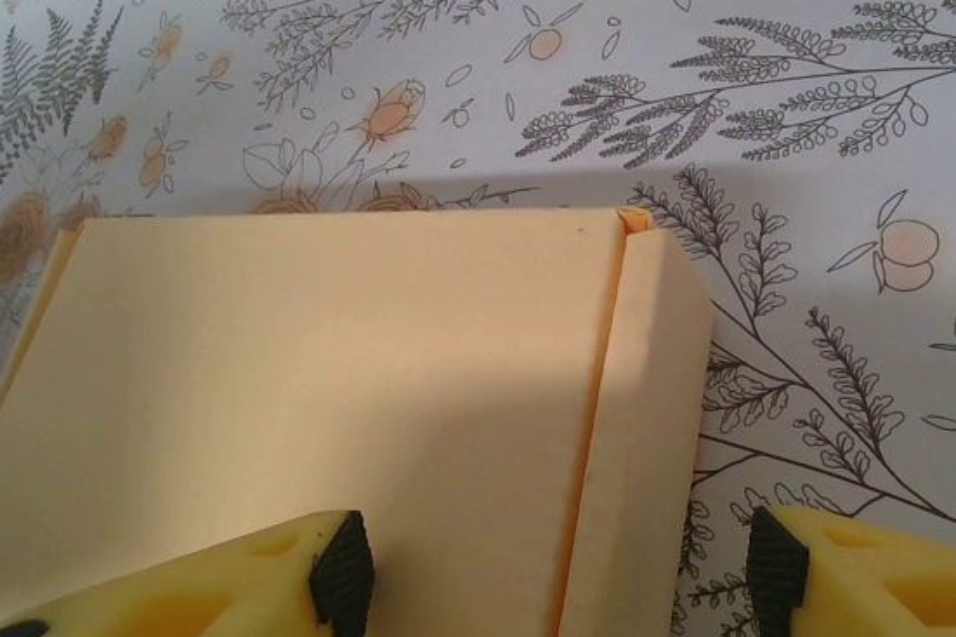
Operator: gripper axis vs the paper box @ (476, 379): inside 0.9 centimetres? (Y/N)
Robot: N
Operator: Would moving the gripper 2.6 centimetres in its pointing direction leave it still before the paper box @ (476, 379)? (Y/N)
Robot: N
